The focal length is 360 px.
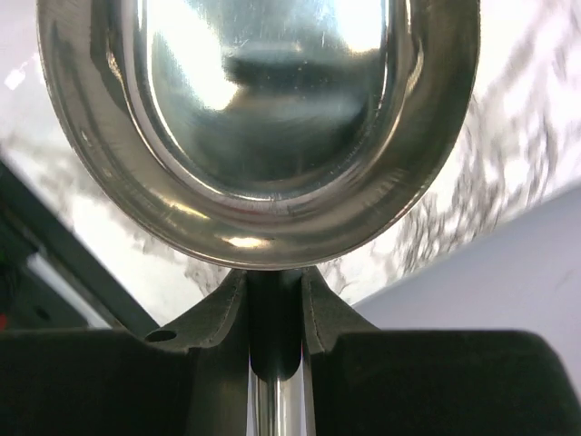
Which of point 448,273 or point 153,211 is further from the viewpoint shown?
point 448,273

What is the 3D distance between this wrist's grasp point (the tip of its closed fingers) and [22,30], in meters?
0.203

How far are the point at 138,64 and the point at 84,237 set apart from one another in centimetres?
21.3

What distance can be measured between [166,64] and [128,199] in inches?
1.75

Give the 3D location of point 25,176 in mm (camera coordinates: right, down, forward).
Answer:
(-182, -29, 240)

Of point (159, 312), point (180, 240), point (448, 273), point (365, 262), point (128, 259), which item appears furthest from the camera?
point (448, 273)

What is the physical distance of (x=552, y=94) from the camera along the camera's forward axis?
1.232 ft

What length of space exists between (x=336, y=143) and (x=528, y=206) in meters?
0.456

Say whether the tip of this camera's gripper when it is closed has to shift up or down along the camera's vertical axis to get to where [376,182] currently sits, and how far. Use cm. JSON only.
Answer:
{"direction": "up", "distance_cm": 3.2}

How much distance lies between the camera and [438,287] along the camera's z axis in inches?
18.53

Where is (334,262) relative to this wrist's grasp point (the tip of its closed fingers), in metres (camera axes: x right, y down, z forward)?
(0.051, 0.027, 0.241)

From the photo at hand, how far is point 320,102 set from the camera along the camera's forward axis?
0.383 ft

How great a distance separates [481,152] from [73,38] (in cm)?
39.0

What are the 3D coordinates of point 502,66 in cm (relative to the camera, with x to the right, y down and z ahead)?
(19.8, -14.5, 33.4)

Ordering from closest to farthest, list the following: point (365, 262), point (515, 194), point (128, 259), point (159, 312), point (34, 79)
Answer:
point (34, 79)
point (128, 259)
point (159, 312)
point (365, 262)
point (515, 194)

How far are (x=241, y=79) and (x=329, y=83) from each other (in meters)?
0.028

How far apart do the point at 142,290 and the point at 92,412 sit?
31.8 cm

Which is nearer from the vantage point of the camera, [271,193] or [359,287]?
[271,193]

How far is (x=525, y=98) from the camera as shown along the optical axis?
36.5 cm

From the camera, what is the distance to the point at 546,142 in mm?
412

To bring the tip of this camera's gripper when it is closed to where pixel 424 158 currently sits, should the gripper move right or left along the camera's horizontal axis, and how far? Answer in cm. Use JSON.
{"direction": "right", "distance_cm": 4.8}

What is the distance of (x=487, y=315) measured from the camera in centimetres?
43.0

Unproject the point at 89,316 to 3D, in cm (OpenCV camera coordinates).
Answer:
(-18.2, 8.6, 31.6)

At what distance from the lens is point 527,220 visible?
1.611 feet

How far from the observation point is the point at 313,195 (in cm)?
11.9

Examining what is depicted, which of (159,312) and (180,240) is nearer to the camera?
(180,240)

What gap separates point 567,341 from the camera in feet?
1.274
